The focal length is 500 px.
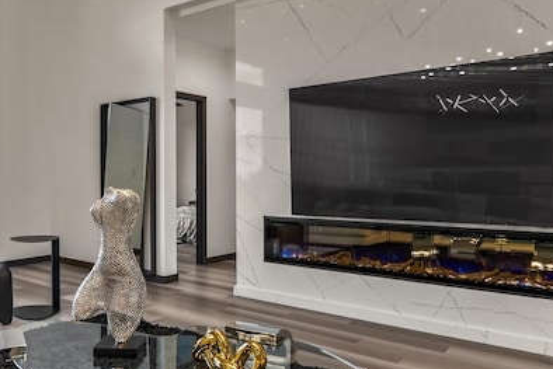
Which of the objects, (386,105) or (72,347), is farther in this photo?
(386,105)

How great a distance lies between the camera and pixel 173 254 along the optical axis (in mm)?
5288

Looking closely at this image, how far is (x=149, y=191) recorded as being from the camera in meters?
5.23

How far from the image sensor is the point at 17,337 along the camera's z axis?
2094 millimetres

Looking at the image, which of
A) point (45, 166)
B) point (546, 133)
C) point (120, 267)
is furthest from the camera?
point (45, 166)

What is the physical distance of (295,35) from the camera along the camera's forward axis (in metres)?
4.28

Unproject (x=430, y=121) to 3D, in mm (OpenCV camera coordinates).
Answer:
(1058, -447, 3618)

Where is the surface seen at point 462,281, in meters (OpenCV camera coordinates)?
(1.25, 0.65, 3.64)

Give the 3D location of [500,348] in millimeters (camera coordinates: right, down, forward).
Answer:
(1420, 1044, 3489)

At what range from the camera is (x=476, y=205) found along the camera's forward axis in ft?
11.4

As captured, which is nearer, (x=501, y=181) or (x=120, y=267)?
(x=120, y=267)

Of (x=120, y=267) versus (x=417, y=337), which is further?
(x=417, y=337)

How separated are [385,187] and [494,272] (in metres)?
0.90

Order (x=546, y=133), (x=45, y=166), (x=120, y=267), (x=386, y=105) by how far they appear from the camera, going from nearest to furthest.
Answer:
(x=120, y=267) < (x=546, y=133) < (x=386, y=105) < (x=45, y=166)

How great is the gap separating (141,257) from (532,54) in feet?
13.2

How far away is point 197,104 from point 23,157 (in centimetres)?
228

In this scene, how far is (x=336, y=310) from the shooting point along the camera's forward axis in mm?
4149

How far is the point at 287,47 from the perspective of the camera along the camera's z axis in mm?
4334

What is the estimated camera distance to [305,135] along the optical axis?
4.20 metres

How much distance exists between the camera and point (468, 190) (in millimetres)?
3490

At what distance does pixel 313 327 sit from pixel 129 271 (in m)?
2.00

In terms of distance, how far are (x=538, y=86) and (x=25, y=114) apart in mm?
5432

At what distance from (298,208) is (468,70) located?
1.68 meters
